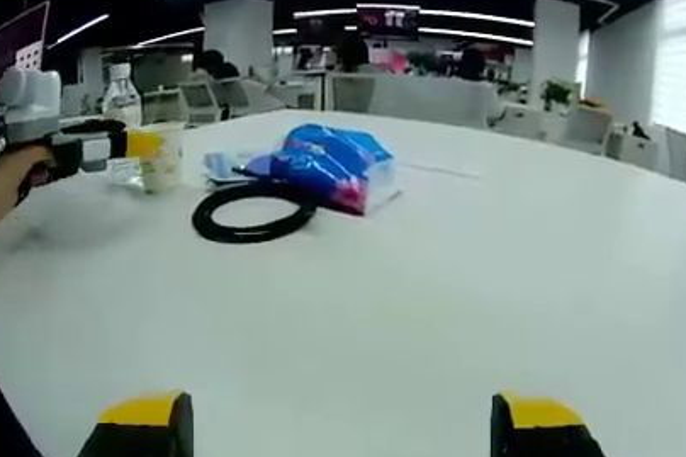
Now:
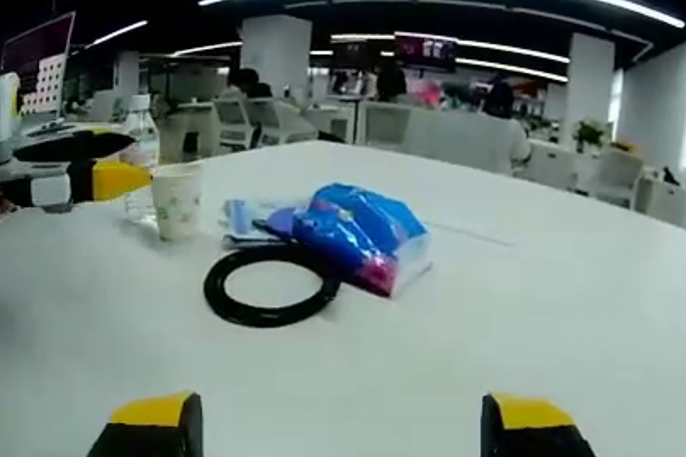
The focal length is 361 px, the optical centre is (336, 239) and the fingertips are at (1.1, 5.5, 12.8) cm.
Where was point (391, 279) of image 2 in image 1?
[362, 199]
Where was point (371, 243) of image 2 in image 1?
[343, 170]
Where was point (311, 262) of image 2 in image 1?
[289, 194]
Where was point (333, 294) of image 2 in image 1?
[310, 215]
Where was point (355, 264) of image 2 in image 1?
[329, 189]
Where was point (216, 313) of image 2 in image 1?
[203, 236]
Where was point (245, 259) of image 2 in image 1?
[228, 196]
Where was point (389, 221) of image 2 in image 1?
[357, 148]
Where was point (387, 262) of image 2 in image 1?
[359, 183]
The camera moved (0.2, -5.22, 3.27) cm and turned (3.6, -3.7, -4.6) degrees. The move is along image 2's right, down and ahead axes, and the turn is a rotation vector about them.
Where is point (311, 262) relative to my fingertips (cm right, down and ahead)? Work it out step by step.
In image 1: (289, 194)
Lens distortion: small
Corrected for the turn = (289, 194) rotated by (-3.6, 3.7, 4.6) degrees = (316, 214)
Disparity in y = 214 − 262 = -48 px
Pixels from centre = 214 − 239 = -25 px
Depth = (focal length × move down − pixels from centre × move ahead) ÷ disparity = (361 × (-5.22) − (-25) × 3.27) ÷ (-48) = (-1884.42 − (-81.75)) ÷ (-48) = -1802.67 ÷ (-48) = 37.6 cm
Right of the camera = (x − centre x) × depth ÷ focal length = (311 − 336) × 37.6 ÷ 361 = -2.6 cm
Down from the camera = (y − centre y) × depth ÷ focal length = (262 − 239) × 37.6 ÷ 361 = 2.4 cm
Offset = (right, down, depth) − fingertips = (-2.6, 2.4, 37.6) − (1.1, 5.5, 12.8) = (-3.7, -3.1, 24.8) cm
If I closed now, would that point be between the fingertips? no
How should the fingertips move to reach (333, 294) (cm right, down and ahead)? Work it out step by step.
In image 1: (310, 215)
Lens distortion: small
Corrected for the turn = (310, 215) rotated by (-3.6, 3.7, 4.6) degrees = (334, 237)
Disparity in y = 237 − 294 = -57 px
Pixels from centre = 237 − 239 = -2 px
Depth = (focal length × move down − pixels from centre × move ahead) ÷ disparity = (361 × (-5.22) − (-2) × 3.27) ÷ (-57) = (-1884.42 − (-6.54)) ÷ (-57) = -1877.88 ÷ (-57) = 32.9 cm
Right of the camera = (x − centre x) × depth ÷ focal length = (333 − 336) × 32.9 ÷ 361 = -0.3 cm
Down from the camera = (y − centre y) × depth ÷ focal length = (294 − 239) × 32.9 ÷ 361 = 5.0 cm
Offset = (right, down, depth) − fingertips = (-0.3, 5.0, 32.9) − (1.1, 5.5, 12.8) = (-1.4, -0.5, 20.1) cm
If I closed now, would that point be between the fingertips? no
